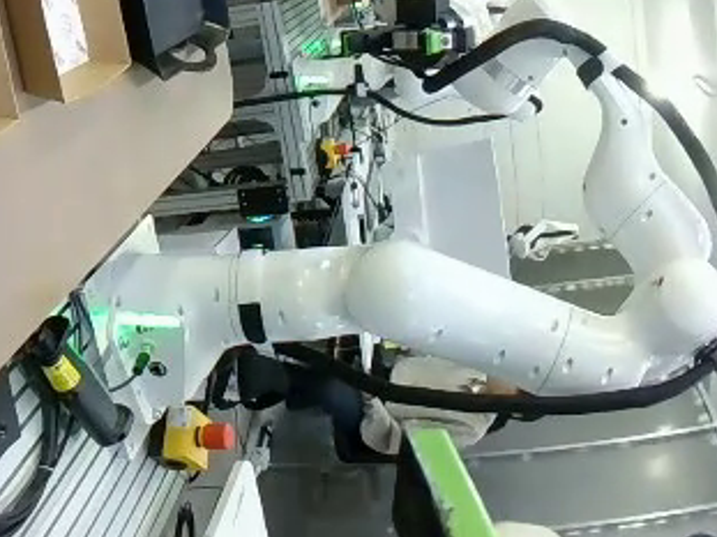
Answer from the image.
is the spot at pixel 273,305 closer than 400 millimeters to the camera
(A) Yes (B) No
(B)
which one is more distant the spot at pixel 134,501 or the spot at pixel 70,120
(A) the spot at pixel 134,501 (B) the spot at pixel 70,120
(A)
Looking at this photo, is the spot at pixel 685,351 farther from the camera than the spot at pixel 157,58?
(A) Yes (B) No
(A)
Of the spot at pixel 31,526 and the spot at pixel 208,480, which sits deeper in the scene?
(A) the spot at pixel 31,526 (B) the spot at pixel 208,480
(B)
